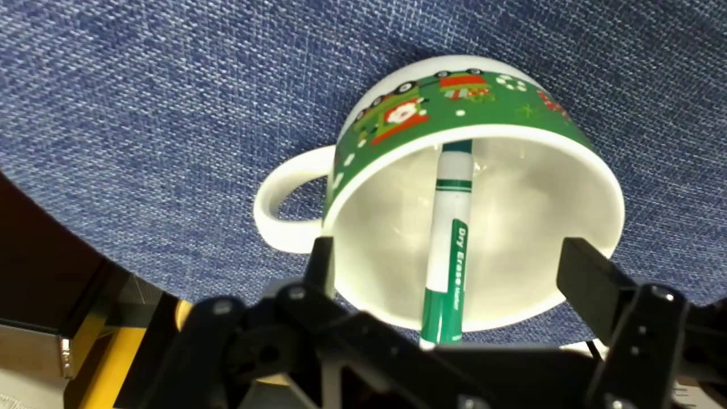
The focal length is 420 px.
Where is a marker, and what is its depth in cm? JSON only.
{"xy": [452, 192], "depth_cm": 19.5}
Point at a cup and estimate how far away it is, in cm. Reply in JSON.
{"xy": [452, 98], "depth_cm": 14.9}
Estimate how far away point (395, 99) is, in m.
0.164
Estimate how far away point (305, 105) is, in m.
0.221
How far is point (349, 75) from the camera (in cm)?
21.1
